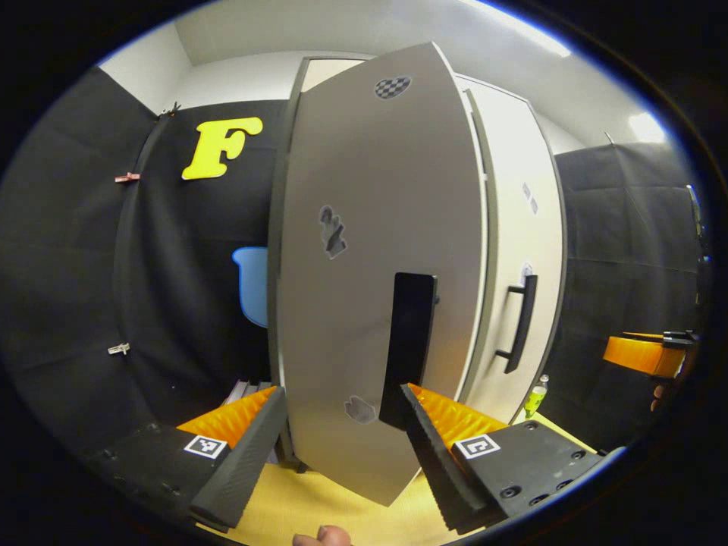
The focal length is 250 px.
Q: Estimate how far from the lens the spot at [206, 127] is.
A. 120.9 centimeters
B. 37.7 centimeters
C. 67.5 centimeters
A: C.
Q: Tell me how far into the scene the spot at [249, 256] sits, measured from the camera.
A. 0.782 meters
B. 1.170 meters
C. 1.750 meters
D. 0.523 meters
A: A.
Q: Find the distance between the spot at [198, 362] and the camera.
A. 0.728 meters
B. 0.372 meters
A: A.
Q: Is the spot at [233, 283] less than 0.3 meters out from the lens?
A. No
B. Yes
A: A.
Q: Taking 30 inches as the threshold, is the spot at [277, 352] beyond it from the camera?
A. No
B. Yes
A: A.
